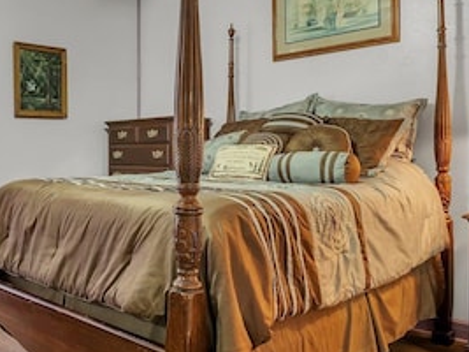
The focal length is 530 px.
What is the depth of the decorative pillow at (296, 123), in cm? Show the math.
Edges: (263, 123), (323, 122)
True size ≈ 33.9 cm
Size in the image = √((323 - 263)² + (123 - 122)²) = 60 px
Depth = focal length × true size / size in the image = 530 × 33.9 / 60 = 299.4 cm
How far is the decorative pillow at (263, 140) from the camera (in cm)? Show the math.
Edges: (245, 134), (284, 145)
True size ≈ 21.7 cm
Size in the image = √((284 - 245)² + (145 - 134)²) = 41 px
Depth = focal length × true size / size in the image = 530 × 21.7 / 41 = 280.5 cm
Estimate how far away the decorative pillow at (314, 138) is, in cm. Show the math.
Edges: (284, 146), (352, 148)
True size ≈ 33.8 cm
Size in the image = √((352 - 284)² + (148 - 146)²) = 68 px
Depth = focal length × true size / size in the image = 530 × 33.8 / 68 = 263.4 cm
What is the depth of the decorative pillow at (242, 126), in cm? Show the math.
Edges: (216, 132), (263, 125)
True size ≈ 28.8 cm
Size in the image = √((263 - 216)² + (132 - 125)²) = 48 px
Depth = focal length × true size / size in the image = 530 × 28.8 / 48 = 318.0 cm
